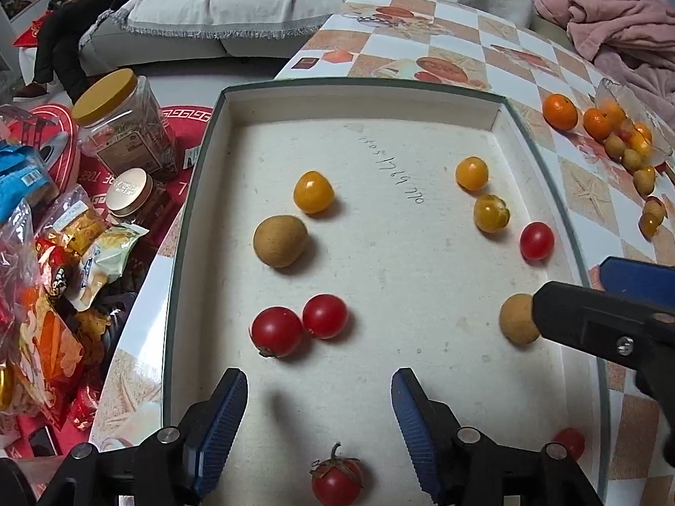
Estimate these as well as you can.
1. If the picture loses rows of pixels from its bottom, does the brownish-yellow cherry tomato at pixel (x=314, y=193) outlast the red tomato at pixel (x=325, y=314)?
Yes
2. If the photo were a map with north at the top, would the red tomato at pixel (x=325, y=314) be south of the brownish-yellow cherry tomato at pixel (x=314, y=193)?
Yes
